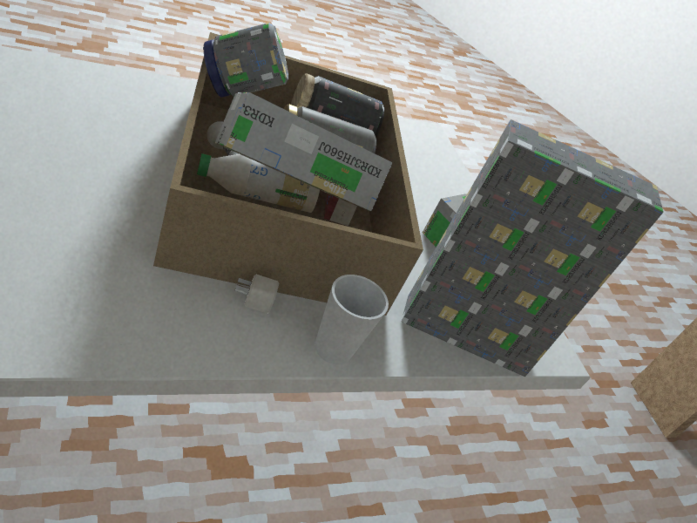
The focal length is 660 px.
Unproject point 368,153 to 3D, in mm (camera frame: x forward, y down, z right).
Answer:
(852, -138, 26)

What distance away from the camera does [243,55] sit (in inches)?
35.64

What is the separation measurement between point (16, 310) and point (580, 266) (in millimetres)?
612

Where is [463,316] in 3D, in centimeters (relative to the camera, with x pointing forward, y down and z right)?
(84.1, 7.0, 14.5)

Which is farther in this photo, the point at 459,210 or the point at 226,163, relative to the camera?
the point at 226,163

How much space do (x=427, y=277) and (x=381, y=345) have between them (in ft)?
0.336

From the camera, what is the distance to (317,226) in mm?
763

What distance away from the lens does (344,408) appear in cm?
179.4

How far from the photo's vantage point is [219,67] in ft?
2.987

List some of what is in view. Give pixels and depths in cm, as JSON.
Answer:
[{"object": "box", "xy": [302, 150], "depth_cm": 81.9}, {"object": "bottle", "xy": [258, 181], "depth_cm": 90.9}, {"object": "jar", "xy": [246, 60], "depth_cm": 90.7}]

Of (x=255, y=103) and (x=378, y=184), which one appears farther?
(x=378, y=184)

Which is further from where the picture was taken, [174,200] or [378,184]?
[378,184]

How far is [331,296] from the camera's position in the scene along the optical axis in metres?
0.728

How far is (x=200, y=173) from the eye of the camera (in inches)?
35.79

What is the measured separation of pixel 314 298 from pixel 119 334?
0.802 feet

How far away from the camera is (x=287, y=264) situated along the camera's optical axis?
801 millimetres

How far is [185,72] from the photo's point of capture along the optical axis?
276.5cm

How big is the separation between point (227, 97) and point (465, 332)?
21.45 inches
